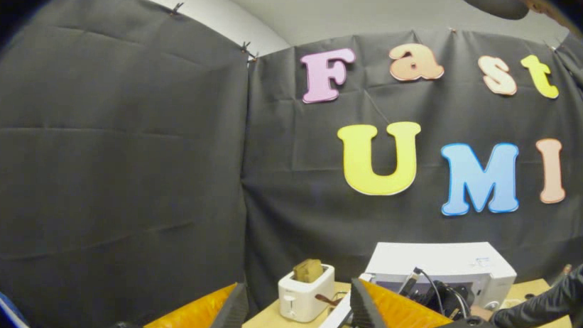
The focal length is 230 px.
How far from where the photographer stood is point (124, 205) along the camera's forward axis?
2.022ft

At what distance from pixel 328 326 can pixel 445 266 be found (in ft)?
1.283

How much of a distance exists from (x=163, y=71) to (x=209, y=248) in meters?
0.894

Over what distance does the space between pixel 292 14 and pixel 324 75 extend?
76.22 inches

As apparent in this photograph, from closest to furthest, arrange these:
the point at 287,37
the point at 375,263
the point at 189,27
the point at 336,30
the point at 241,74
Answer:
the point at 375,263 < the point at 189,27 < the point at 241,74 < the point at 336,30 < the point at 287,37

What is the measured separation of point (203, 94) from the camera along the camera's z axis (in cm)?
96.2

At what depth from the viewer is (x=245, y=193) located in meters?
1.104

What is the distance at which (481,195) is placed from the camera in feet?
2.160

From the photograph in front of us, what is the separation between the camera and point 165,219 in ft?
2.431

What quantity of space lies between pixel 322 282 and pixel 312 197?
0.434 meters

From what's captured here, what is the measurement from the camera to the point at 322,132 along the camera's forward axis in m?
1.008

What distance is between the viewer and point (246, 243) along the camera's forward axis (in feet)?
3.517

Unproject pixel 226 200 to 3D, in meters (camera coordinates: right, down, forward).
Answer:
(-0.300, 0.186, 0.995)

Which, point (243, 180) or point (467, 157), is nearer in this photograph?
point (467, 157)

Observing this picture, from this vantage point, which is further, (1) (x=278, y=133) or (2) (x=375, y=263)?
(1) (x=278, y=133)

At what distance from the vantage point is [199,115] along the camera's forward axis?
93.5 centimetres

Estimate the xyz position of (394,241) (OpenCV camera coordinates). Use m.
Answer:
(0.422, 0.350, 0.808)

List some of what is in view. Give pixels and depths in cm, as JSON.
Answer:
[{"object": "microwave", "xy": [446, 264], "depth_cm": 45.9}]
